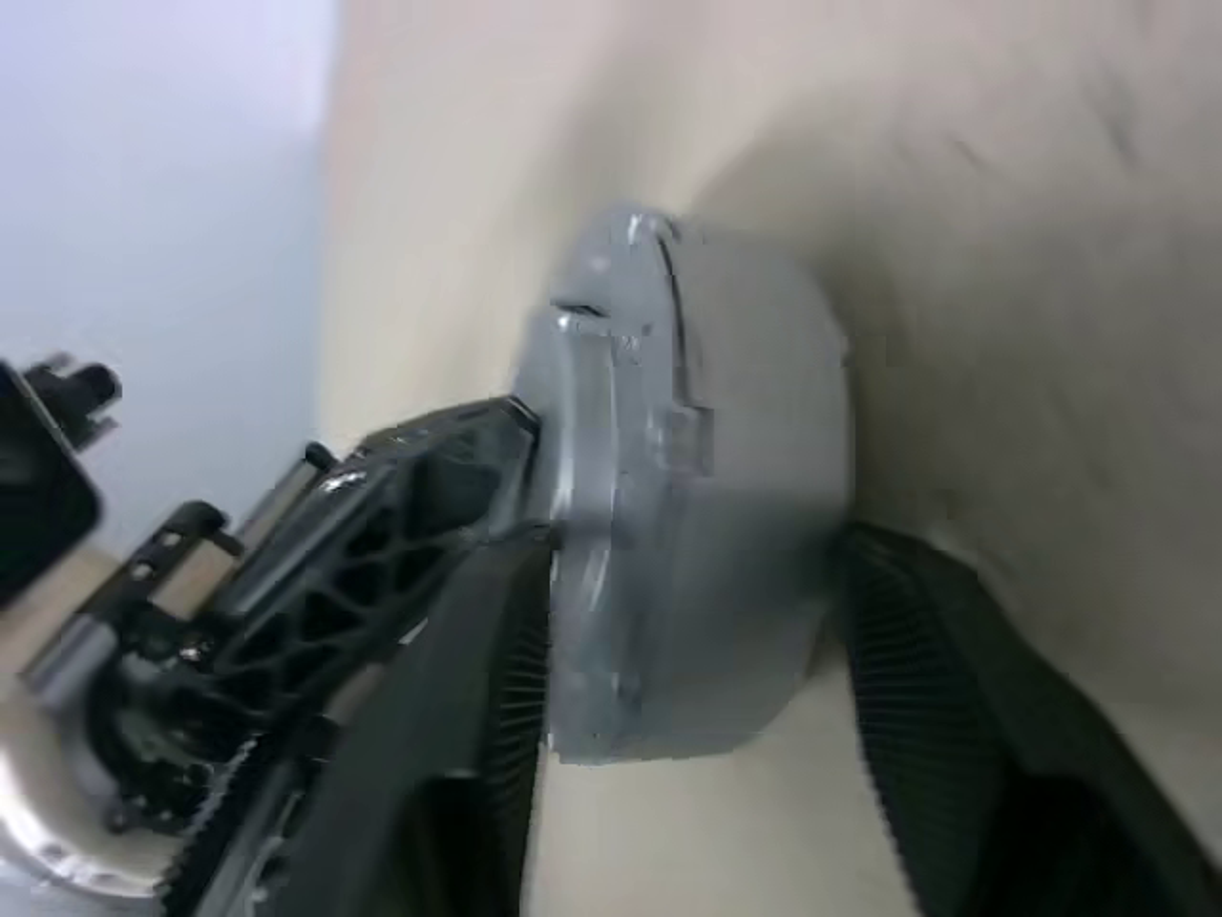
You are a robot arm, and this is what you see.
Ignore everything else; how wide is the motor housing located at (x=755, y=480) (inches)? Roughly 1.7 inches.
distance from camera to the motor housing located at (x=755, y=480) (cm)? Depth: 8.9 centimetres.
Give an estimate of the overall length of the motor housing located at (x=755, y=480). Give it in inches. Approximately 2.9 inches.
